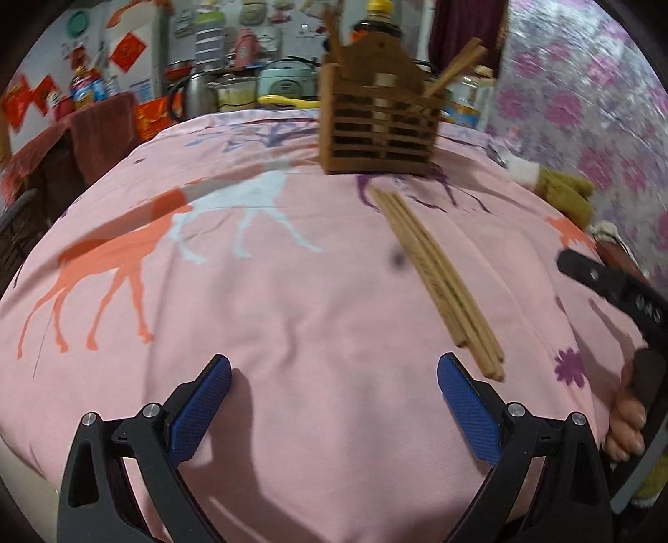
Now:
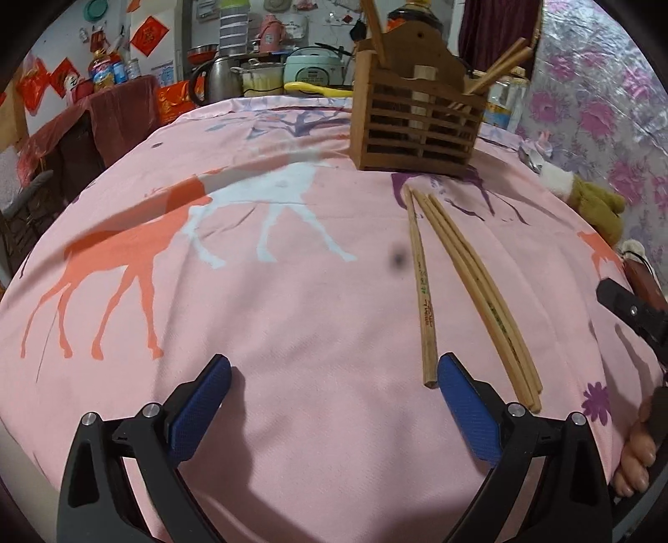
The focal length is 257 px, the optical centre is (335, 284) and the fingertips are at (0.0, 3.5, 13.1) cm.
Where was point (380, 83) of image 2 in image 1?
[342, 93]
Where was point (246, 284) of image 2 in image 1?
[225, 277]
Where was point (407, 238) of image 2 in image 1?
[371, 231]
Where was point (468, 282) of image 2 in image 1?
[426, 265]
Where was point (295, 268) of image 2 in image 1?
[269, 262]
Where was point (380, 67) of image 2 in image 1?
[342, 78]
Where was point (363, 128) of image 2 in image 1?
[329, 135]
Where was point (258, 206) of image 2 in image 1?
[234, 211]
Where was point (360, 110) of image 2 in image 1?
[325, 119]
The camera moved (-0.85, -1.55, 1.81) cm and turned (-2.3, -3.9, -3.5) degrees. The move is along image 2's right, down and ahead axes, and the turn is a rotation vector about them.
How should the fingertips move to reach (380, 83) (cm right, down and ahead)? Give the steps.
Same point in image 1: (342, 93)
Lens distortion: too large to triangulate
Estimated depth ≈ 18.7 cm
Right of the camera ≈ 4.3 cm
Down from the camera ≈ -19.2 cm
Offset = (right, down, depth) - fingertips = (4.3, -19.2, 18.7) - (0.0, 3.5, 13.1) = (4.3, -22.7, 5.6) cm
Is that point where the fingertips would close? no
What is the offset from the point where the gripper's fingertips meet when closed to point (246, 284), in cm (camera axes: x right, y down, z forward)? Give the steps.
Same point in image 1: (225, 277)
Lens distortion: small
Without the rotation = (225, 277) rotated by (2.3, 3.9, 3.5) degrees = (246, 261)
Shift in y = 261 - 284 = -23 px
Pixels from centre = 261 - 284 = -23 px
Depth = (focal length × move down - pixels from centre × move ahead) / shift = (257 × (-1.55) - (-23) × 1.81) / (-23) = (-398.35 - (-41.63)) / (-23) = -356.72 / (-23) = 15.5 cm
Right of the camera ≈ -5.6 cm
Down from the camera ≈ 0.0 cm
Offset = (right, down, depth) - fingertips = (-5.6, 0.0, 15.5) - (0.0, 3.5, 13.1) = (-5.6, -3.5, 2.4) cm
Is that point where the fingertips would close? no
